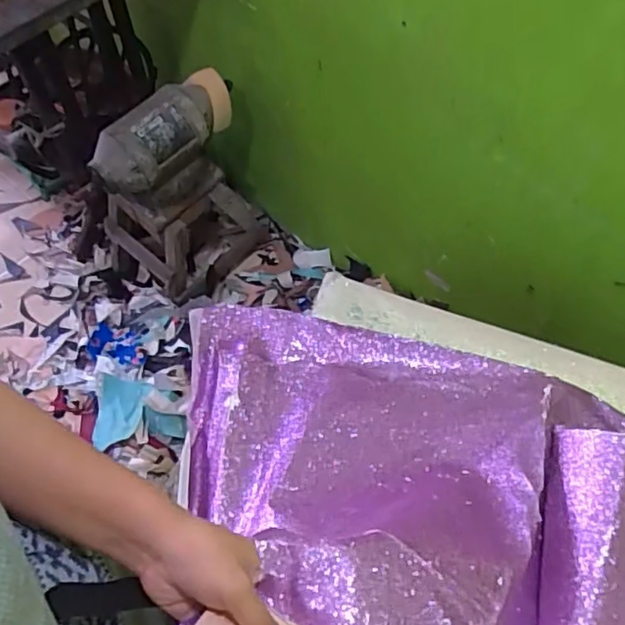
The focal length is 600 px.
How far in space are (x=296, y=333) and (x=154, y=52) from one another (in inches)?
44.67

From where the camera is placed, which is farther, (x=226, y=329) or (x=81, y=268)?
(x=81, y=268)

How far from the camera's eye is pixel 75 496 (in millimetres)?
382

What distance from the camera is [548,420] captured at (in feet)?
1.719

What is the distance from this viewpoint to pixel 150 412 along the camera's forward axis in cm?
130.8

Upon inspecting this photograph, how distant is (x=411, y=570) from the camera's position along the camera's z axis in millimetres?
383

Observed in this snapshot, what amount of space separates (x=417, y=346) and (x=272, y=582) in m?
0.284

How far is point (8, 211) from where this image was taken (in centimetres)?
165.5

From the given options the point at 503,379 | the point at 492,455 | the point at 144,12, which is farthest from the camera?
the point at 144,12

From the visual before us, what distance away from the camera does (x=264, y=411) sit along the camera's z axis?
55.6 cm

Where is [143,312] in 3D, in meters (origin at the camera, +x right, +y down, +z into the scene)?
(-0.415, -0.001, 1.474)

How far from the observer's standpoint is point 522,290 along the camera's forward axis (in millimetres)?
1045

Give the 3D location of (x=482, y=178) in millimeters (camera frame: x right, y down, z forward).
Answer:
(289, -228, 1019)

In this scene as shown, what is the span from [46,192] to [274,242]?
1.990 ft

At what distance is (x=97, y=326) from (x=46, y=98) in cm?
52.8

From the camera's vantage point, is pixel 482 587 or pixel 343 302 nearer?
pixel 482 587

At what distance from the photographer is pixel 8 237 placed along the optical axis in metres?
1.616

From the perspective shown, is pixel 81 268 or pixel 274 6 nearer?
pixel 274 6

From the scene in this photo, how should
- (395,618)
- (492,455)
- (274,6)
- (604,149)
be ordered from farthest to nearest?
1. (274,6)
2. (604,149)
3. (492,455)
4. (395,618)

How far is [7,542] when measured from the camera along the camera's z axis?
27.3 cm

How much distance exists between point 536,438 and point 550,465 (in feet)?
0.086

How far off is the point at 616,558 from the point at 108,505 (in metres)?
0.355

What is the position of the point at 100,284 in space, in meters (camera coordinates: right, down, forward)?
(-0.533, -0.070, 1.507)
